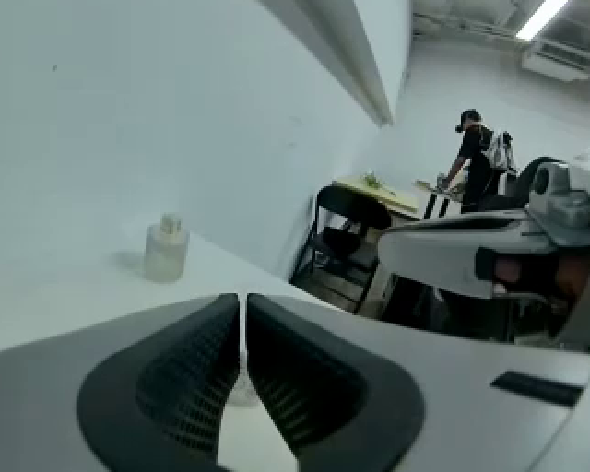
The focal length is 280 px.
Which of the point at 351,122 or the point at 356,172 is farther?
the point at 356,172

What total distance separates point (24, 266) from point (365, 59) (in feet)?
5.240

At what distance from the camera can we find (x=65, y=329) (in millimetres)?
263

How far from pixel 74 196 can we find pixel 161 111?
0.701 ft

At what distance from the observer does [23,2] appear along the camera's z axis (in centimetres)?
14.5

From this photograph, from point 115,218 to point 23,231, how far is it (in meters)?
0.164

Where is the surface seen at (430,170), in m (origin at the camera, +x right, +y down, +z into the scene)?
(2.056, -0.891, 4.044)

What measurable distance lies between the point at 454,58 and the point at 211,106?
473.2cm

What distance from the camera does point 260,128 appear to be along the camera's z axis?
0.787 metres

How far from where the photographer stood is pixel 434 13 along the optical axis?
9.846 ft

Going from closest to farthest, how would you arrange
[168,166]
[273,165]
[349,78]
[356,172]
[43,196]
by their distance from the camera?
[43,196] → [168,166] → [273,165] → [349,78] → [356,172]

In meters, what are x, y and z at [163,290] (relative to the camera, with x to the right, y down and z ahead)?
(-0.193, 0.089, 0.399)

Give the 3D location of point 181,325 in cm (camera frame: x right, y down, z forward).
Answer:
(-3.6, 3.1, 8.8)

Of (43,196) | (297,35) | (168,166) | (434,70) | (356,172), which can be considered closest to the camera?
(43,196)

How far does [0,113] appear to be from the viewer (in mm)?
192

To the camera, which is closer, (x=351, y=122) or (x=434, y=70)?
(x=351, y=122)

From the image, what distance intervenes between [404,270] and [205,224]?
2.056 ft

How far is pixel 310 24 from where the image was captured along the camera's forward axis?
820 mm

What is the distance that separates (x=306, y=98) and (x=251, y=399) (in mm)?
1028

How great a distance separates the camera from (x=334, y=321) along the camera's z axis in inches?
3.69

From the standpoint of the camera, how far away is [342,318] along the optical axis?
0.317 ft

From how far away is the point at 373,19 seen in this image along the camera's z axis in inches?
38.74

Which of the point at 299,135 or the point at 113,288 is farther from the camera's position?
the point at 299,135
